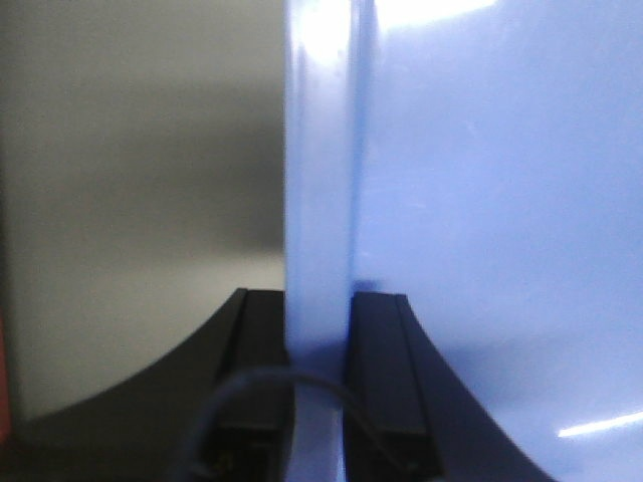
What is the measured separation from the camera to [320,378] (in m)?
0.097

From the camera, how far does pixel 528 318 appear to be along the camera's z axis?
15.2 cm

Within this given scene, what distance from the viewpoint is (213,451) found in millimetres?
70

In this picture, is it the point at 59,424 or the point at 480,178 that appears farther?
the point at 480,178

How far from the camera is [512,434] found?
160 mm

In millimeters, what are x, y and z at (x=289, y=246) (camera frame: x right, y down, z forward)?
(-4, 5, 91)

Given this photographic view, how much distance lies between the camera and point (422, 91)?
0.432 feet

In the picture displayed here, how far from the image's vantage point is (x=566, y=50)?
13.0 cm

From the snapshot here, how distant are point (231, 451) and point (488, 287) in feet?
0.335

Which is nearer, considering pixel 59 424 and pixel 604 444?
pixel 59 424

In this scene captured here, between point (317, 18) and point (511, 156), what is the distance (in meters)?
0.084

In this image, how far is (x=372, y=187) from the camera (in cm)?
14.2

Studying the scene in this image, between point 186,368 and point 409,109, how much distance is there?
0.292 feet

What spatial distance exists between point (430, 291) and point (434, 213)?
0.024 metres

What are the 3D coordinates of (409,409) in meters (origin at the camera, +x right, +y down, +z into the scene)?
(0.014, 0.028, 0.072)

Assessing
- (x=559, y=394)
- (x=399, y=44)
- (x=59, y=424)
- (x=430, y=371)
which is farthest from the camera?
(x=559, y=394)

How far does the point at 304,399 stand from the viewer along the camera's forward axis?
3.98 inches

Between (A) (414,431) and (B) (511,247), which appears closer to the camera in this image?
(A) (414,431)

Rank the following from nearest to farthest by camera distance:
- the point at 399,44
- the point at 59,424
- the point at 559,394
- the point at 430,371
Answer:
the point at 59,424
the point at 430,371
the point at 399,44
the point at 559,394

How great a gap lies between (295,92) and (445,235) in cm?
8.0

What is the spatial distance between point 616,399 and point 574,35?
0.113 m

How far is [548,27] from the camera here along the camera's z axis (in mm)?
127

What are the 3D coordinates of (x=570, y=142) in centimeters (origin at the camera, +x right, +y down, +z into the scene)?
(7.2, -2.1, 13.8)
